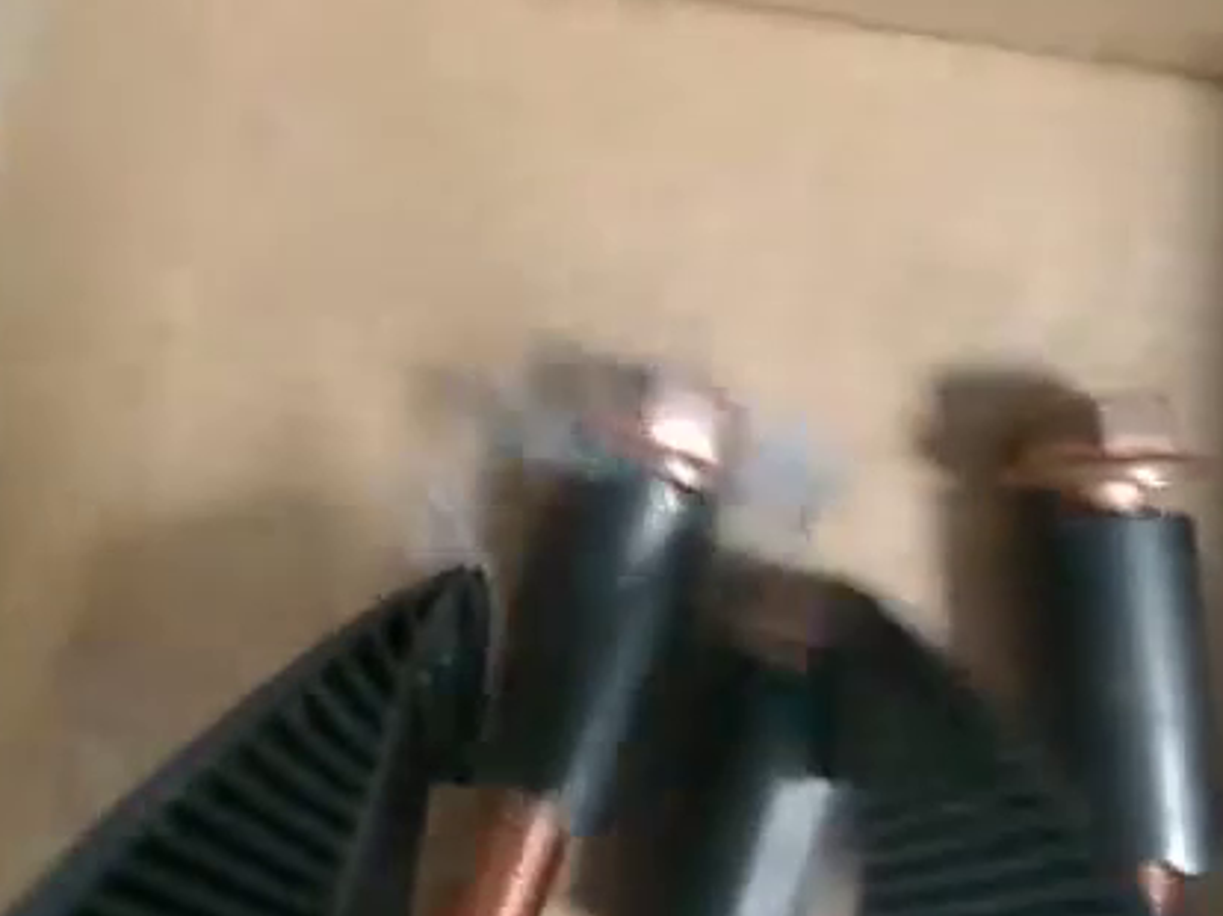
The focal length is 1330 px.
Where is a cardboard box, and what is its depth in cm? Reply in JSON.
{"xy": [409, 39], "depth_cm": 15.7}
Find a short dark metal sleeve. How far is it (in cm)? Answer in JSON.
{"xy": [1118, 627], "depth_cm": 13.3}
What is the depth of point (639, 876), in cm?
14.3
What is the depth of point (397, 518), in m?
0.149
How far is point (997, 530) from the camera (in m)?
0.149
